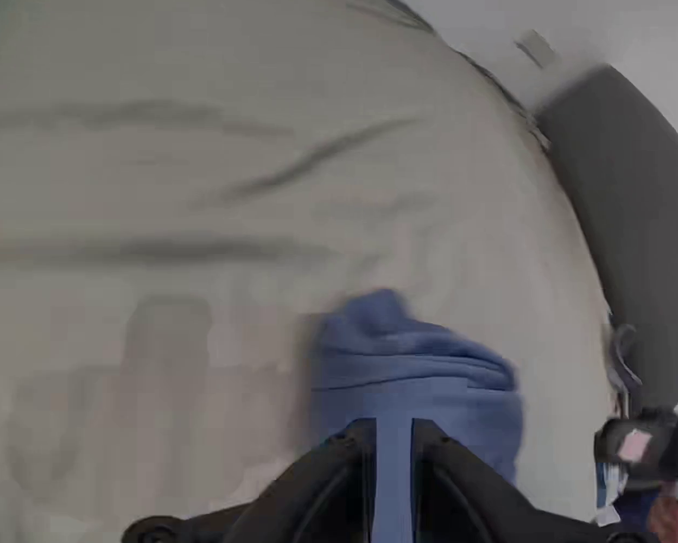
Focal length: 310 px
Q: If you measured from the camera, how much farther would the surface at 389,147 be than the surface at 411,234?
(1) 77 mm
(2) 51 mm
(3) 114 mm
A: 2
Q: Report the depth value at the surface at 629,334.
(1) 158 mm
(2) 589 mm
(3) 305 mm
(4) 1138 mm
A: 2
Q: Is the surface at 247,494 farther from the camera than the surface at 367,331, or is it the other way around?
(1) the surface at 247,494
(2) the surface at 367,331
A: 2
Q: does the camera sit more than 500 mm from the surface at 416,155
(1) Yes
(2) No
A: 2
